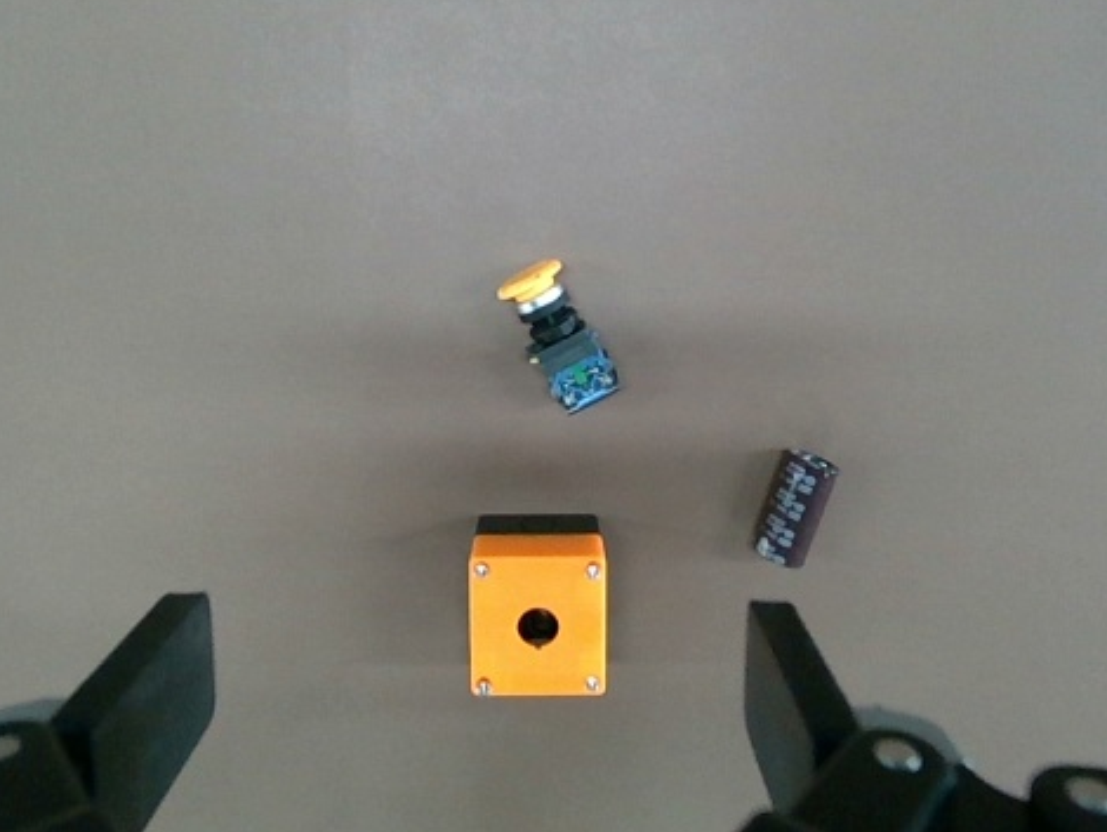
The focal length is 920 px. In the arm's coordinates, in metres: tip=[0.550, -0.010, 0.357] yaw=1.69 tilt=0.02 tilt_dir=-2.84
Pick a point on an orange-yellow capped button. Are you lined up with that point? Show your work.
Orange-yellow capped button: pixel (561, 335)
Where the gripper would land: (525, 337)
Error right in the image ≈ 0.021 m
Error up in the image ≈ 0.004 m
Image right, in the arm's axes = (cos(yaw), sin(yaw)) = (cos(1.69), sin(1.69)) = (-0.119, 0.993)
Image up, in the arm's axes = (-sin(yaw), cos(yaw)) = (-0.993, -0.119)
Move = error right · image right + error up · image up = 0.021 · (-0.119, 0.993) + 0.004 · (-0.993, -0.119) = (-0.006, 0.020) m
Target = tip + move = (0.550, -0.010) + (-0.006, 0.020) = (0.544, 0.010) m
Distance to move = √((-0.006)² + 0.020²) = 0.021 m
Lined up (within 0.02 m)? 0.021 ≥ 0.02, so no
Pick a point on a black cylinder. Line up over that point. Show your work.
Black cylinder: pixel (794, 505)
Where the gripper would land: (525, 337)
Error right in the image ≈ 0.150 m
Error up in the image ≈ -0.094 m
Image right, in the arm's axes = (cos(yaw), sin(yaw)) = (cos(1.69), sin(1.69)) = (-0.119, 0.993)
Image up, in the arm's axes = (-sin(yaw), cos(yaw)) = (-0.993, -0.119)
Move = error right · image right + error up · image up = 0.150 · (-0.119, 0.993) + (-0.094) · (-0.993, -0.119) = (0.075, 0.160) m
Target = tip + move = (0.550, -0.010) + (0.075, 0.160) = (0.625, 0.150) m
Distance to move = √(0.075² + 0.160²) = 0.177 m
Lined up already (within 0.02 m)? 0.177 ≥ 0.02, so no
